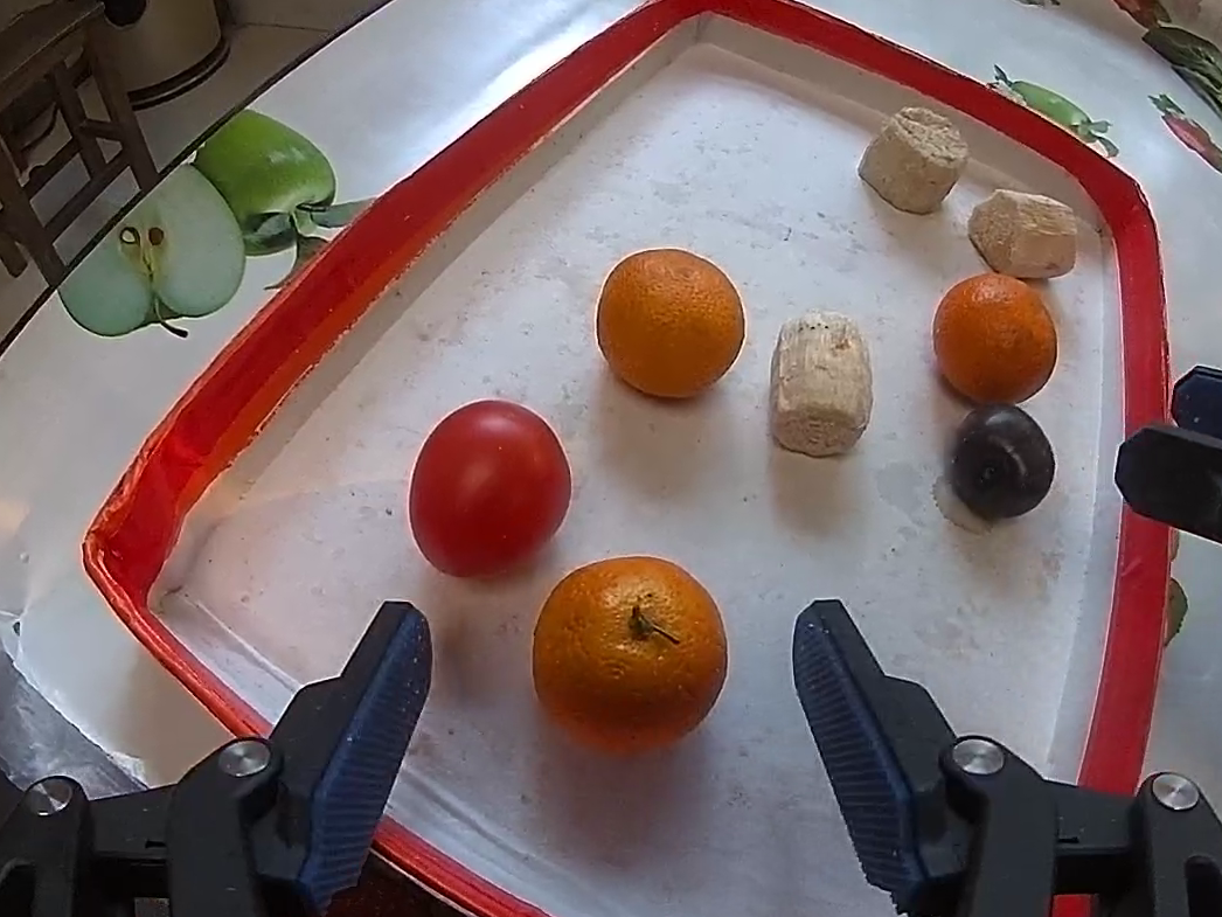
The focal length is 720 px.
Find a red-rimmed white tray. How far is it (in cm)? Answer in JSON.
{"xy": [1144, 317], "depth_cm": 18.8}
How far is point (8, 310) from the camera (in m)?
1.087
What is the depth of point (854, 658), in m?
0.096
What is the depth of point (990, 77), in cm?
30.5
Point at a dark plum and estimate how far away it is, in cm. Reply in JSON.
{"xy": [1000, 463], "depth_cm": 15.1}
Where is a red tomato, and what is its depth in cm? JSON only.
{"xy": [490, 486], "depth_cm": 12.8}
